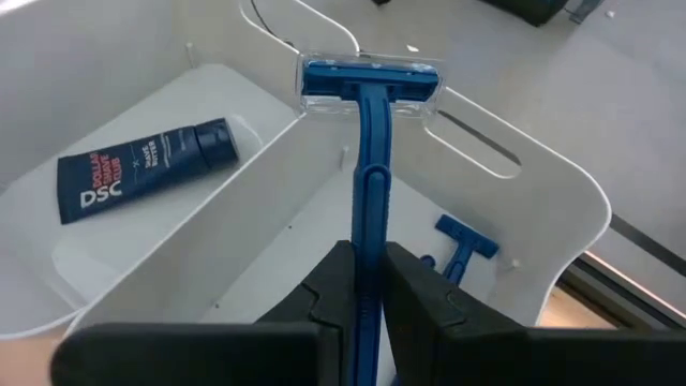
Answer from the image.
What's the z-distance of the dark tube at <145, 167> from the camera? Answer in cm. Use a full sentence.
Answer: Looking through the camera, the dark tube at <145, 167> is about 20.0 centimeters away.
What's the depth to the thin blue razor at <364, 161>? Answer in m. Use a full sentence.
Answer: From where the picture was taken, the thin blue razor at <364, 161> is about 0.096 meters away.
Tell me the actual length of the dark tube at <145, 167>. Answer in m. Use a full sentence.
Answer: Taking its longest dimension, the dark tube at <145, 167> measures about 0.103 meters.
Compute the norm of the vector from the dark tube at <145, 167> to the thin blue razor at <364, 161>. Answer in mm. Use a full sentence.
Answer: Taking depth into account, the dark tube at <145, 167> and the thin blue razor at <364, 161> are 158 millimeters apart.
